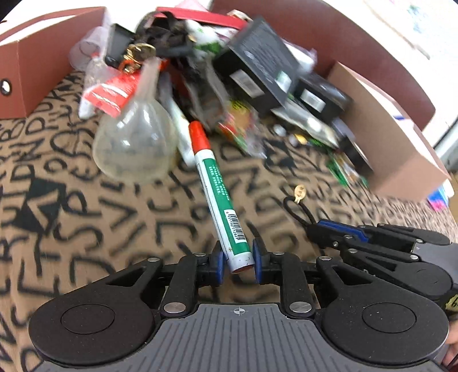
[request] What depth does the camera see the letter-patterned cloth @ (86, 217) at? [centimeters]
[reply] 13.9 cm
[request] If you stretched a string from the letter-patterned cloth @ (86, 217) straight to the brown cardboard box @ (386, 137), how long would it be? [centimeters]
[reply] 42.0 cm
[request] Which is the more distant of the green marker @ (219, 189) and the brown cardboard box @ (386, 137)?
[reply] the brown cardboard box
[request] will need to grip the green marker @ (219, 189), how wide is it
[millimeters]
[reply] 15 mm
